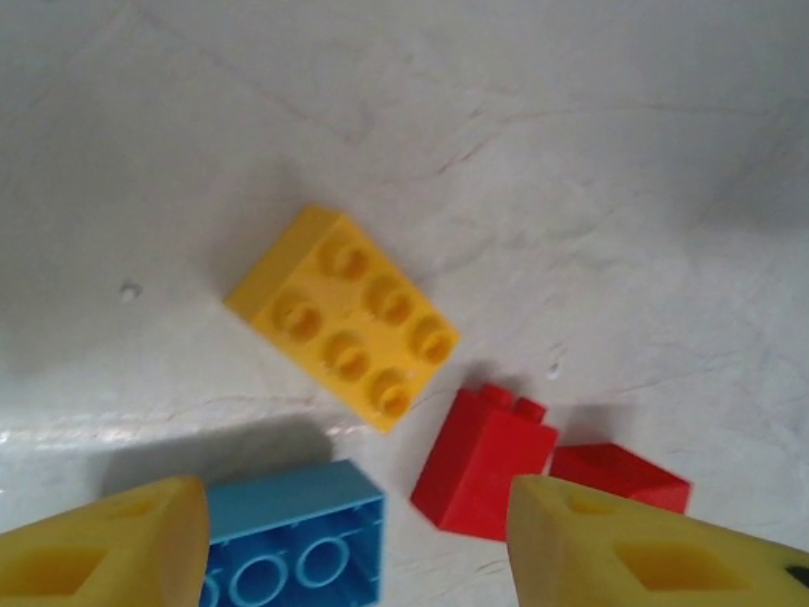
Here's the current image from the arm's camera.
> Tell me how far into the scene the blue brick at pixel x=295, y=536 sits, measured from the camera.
Approximately 141 mm.
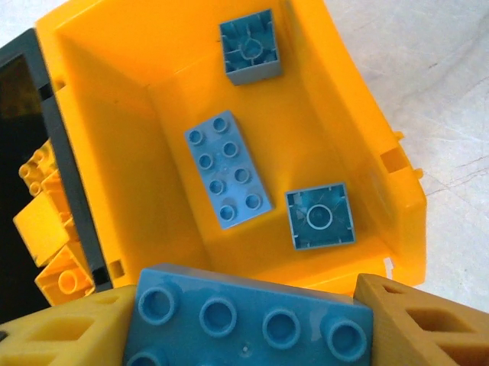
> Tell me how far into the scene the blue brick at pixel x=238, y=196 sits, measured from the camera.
Approximately 169 mm.
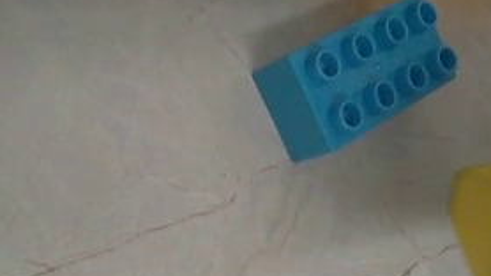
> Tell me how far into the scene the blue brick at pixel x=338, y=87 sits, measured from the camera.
Approximately 208 mm.
